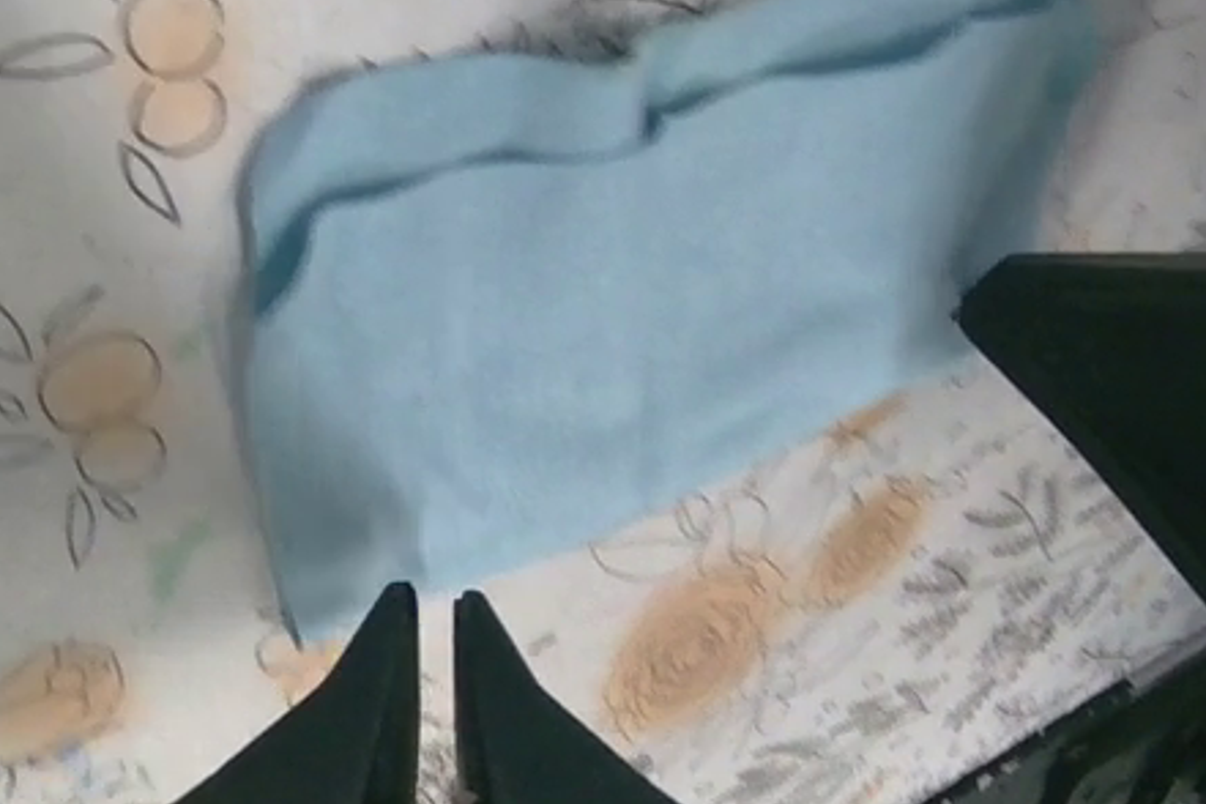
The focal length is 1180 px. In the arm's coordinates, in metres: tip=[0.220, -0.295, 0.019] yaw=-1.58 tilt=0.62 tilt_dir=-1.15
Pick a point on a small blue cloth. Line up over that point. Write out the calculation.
Small blue cloth: at (616, 263)
Where the gripper would land: (394, 559)
Offset right in the image ≈ 0.034 m
Offset up in the image ≈ 0.034 m
Image right, in the arm's axes = (cos(yaw), sin(yaw)) = (cos(-1.58), sin(-1.58)) = (-0.009, -1.000)
Image up, in the arm's axes = (-sin(yaw), cos(yaw)) = (1.000, -0.009)
Move = offset right × image right + offset up × image up = 0.034 × (-0.009, -1.000) + 0.034 × (1.000, -0.009) = (0.034, -0.034) m
New position = tip + move = (0.220, -0.295) + (0.034, -0.034) = (0.254, -0.329) m
Distance to move = √(0.034² + (-0.034)²) = 0.048 m
Lined up already (within 0.02 m)? 0.048 ≥ 0.02, so no
